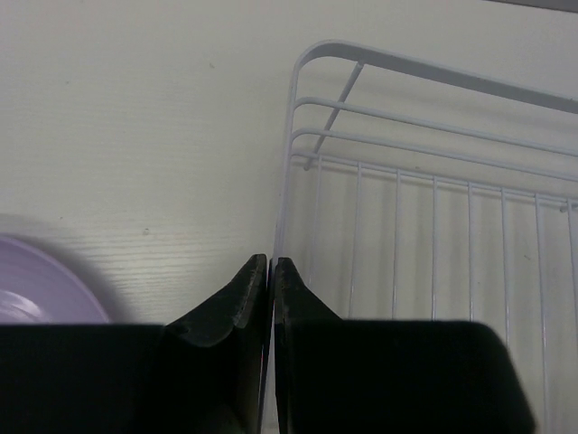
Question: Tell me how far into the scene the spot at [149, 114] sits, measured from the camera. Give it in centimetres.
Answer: 23.8

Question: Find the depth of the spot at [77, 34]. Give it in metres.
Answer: 0.236

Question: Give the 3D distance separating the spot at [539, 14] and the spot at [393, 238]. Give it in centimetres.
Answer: 26.5

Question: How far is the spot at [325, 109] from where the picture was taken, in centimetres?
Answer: 26.3

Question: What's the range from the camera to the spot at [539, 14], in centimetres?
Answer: 32.4

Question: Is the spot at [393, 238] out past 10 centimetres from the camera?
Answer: yes

